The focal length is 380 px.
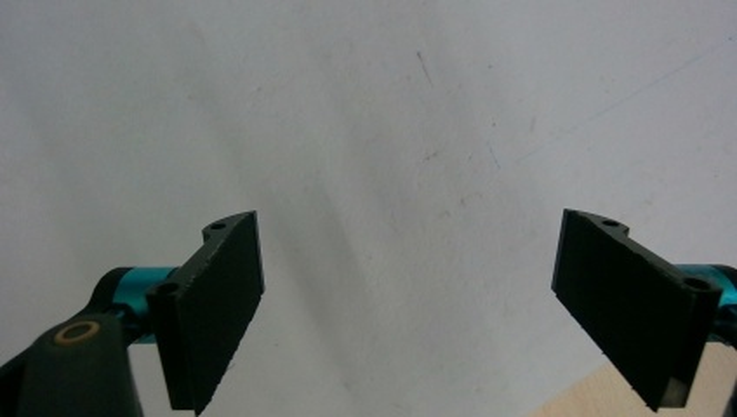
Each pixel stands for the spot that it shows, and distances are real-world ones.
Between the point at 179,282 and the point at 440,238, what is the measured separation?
13.3 cm

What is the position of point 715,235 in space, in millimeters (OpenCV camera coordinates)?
(196, 15, 211)

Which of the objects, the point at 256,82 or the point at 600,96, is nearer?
the point at 256,82

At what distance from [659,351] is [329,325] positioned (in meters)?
0.13

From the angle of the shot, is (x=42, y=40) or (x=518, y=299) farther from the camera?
(x=518, y=299)

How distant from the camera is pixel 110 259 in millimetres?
152

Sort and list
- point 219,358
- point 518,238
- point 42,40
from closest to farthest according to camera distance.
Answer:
point 219,358 → point 42,40 → point 518,238

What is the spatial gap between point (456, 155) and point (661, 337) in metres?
0.12

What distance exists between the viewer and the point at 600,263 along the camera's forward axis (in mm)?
86

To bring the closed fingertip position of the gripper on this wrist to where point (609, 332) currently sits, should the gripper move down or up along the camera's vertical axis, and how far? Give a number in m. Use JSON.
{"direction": "down", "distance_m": 0.019}

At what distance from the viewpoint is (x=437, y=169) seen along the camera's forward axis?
176 millimetres

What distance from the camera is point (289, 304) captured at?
0.552ft

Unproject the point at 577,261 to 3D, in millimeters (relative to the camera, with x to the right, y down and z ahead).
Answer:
(53, 13, 95)

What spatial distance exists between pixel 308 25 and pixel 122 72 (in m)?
0.08

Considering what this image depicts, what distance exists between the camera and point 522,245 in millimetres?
188

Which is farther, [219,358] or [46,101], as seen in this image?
[46,101]

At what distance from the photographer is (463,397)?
189mm

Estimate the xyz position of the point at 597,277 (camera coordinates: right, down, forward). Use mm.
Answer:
(53, 16, 87)

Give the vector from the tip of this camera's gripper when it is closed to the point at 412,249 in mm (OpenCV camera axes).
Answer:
(12, 10, 65)

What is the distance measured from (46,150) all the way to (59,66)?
1.28 inches

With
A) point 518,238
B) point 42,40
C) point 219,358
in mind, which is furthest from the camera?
point 518,238

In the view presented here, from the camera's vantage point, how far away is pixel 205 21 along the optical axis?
152mm

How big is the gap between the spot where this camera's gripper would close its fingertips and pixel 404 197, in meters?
0.06

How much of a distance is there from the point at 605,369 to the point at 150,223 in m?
0.26

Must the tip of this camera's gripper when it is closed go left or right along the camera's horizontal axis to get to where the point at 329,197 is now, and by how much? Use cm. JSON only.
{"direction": "left", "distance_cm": 2.6}

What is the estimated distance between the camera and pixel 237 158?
159 mm

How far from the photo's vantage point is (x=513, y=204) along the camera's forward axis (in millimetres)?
185
